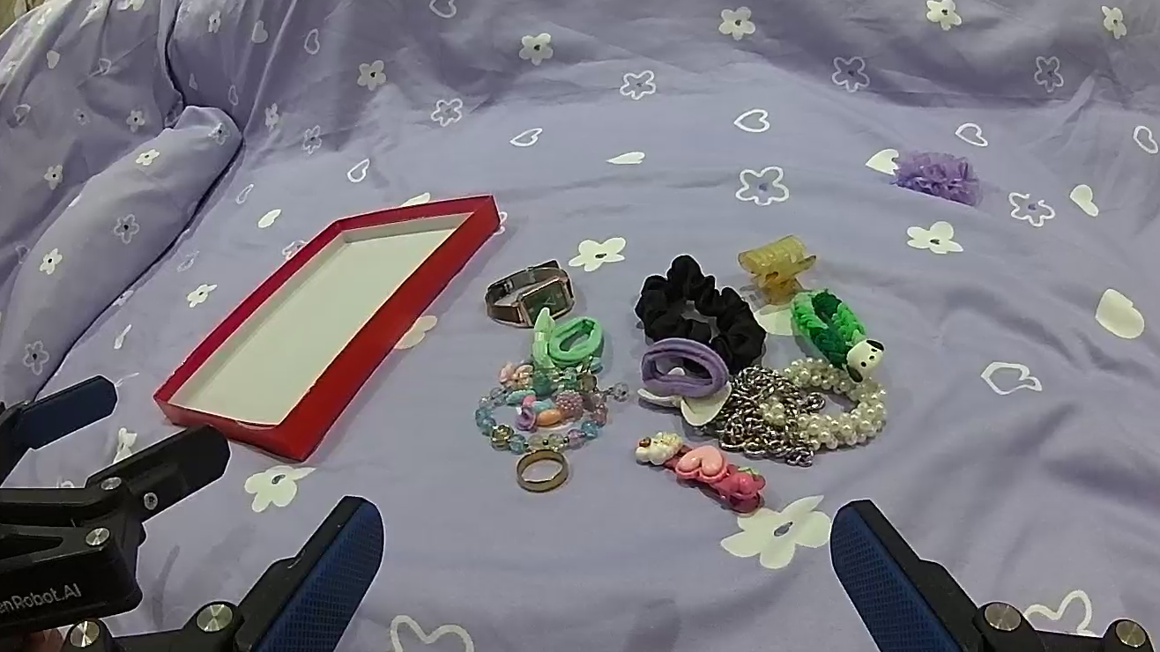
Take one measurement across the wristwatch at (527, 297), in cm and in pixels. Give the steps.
Actual span ≈ 6.1 cm
Edge pixels: (487, 312), (571, 282)
Apparent span = √((571 - 487)² + (312 - 282)²) = 89 px
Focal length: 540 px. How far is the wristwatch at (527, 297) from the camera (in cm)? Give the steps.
Depth = focal length · actual span / apparent span = 540 · 6.1 / 89 = 37.0 cm
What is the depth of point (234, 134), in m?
0.75
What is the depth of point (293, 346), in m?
0.40
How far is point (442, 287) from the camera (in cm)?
40.5
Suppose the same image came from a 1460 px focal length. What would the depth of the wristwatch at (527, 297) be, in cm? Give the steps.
Depth = focal length · actual span / apparent span = 1460 · 6.1 / 89 = 100.1 cm
